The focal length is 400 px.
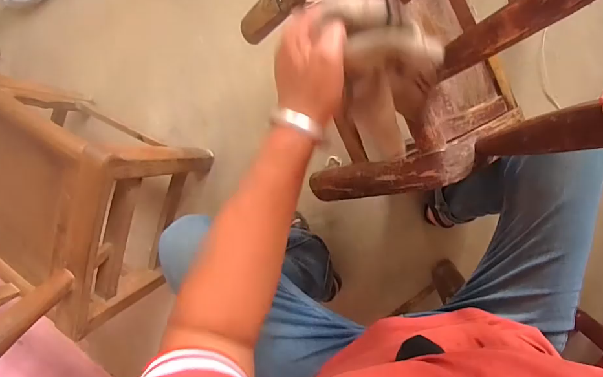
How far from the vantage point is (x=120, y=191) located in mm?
584

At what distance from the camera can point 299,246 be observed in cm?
74.9

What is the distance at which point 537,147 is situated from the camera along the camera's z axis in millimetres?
355

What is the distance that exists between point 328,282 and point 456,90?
1.475 ft

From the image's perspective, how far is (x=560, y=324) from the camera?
0.421m

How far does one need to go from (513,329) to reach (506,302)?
0.150 ft

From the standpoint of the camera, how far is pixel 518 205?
457 mm

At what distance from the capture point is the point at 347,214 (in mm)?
885

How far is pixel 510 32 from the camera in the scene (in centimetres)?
27.6

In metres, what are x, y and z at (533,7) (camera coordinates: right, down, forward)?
(0.173, -0.135, 0.239)

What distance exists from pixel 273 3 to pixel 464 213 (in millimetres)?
504

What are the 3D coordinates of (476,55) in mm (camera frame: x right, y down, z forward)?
(161, -123, 328)

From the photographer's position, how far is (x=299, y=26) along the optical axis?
13.36 inches

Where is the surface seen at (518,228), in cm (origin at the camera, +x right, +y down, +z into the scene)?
(27.1, 5.8, 45.0)

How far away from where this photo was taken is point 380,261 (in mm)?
919
